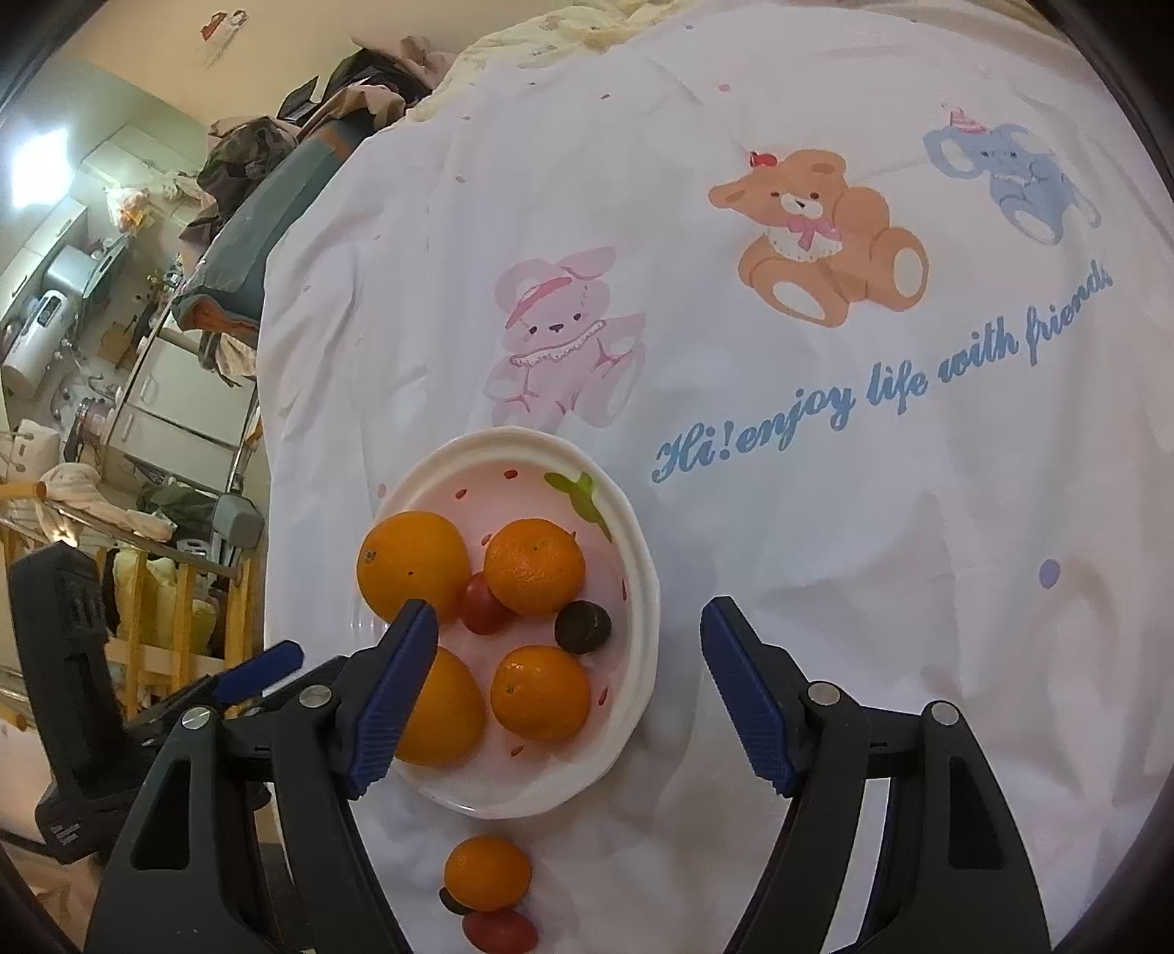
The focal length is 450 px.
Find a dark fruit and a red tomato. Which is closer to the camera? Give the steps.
Dark fruit: at (585, 624), depth: about 18.6 cm
Red tomato: at (483, 614), depth: about 20.8 cm
Depths: 18.6 < 20.8
Closer: dark fruit
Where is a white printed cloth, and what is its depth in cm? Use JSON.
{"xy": [837, 279], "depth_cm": 17.1}
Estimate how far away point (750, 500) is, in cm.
16.8
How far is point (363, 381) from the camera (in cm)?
34.8
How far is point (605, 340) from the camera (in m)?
0.237
